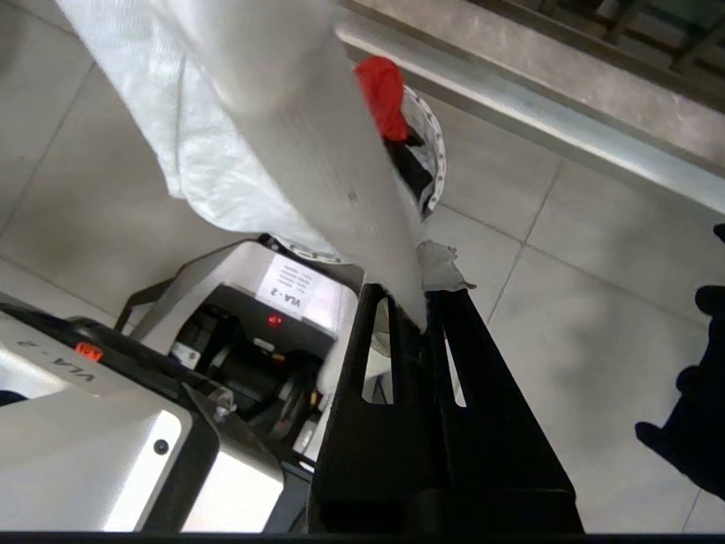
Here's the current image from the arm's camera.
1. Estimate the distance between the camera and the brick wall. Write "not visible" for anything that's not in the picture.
not visible
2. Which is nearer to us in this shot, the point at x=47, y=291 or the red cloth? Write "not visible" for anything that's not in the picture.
The red cloth.
